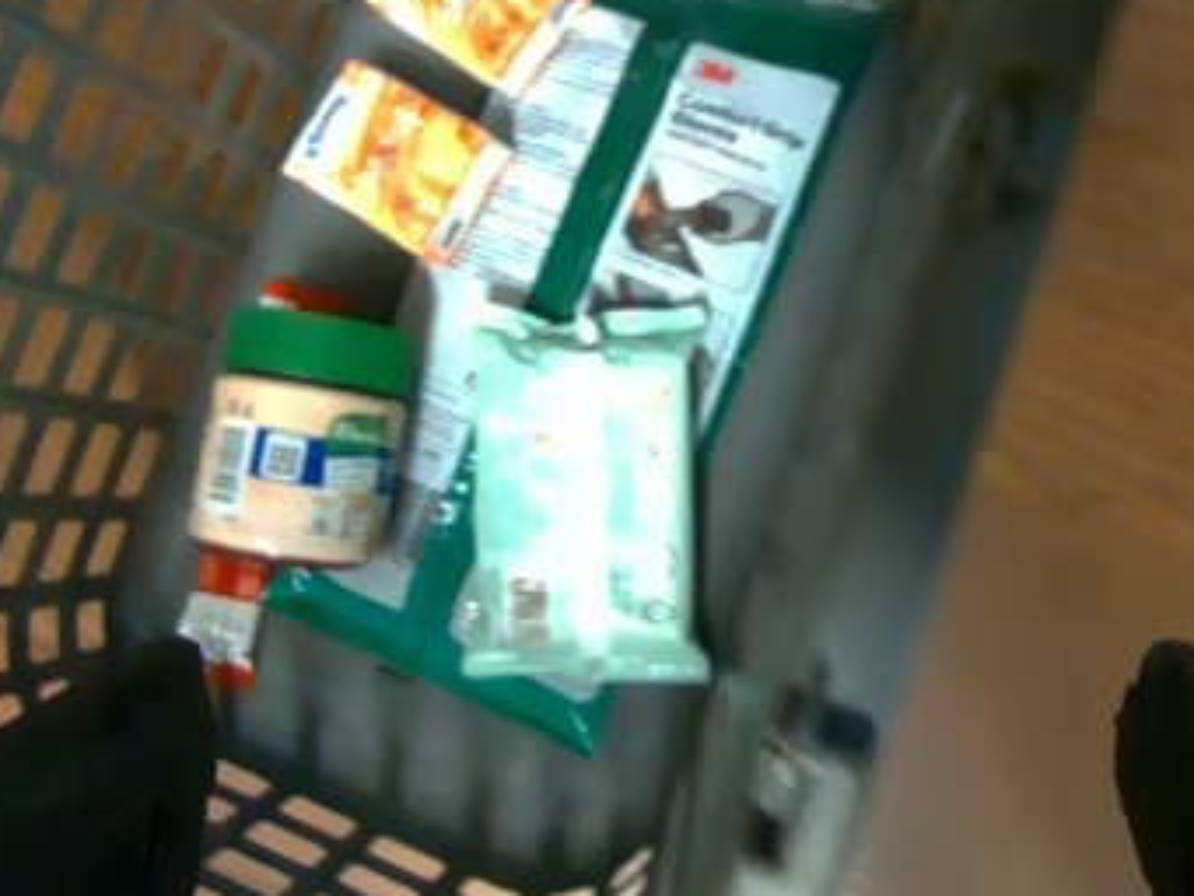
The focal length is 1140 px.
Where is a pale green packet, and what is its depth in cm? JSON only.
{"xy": [582, 589], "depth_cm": 39.1}
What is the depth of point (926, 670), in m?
0.429
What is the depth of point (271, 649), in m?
0.436
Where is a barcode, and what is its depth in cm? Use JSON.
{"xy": [232, 456], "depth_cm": 37.7}
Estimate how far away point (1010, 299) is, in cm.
17.6
